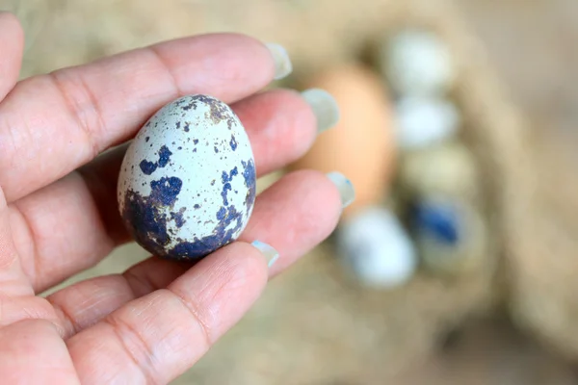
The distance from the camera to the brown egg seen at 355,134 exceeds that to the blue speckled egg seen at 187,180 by 10.3 centimetres.
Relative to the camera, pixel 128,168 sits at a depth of 20.0 centimetres.
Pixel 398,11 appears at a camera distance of 33.9 centimetres.
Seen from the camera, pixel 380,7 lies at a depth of 33.9 centimetres.
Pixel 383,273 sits 30.4 centimetres from the camera.
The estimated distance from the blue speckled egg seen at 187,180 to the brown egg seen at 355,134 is 11.4 centimetres.
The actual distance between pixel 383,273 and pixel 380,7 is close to 10.3 centimetres.
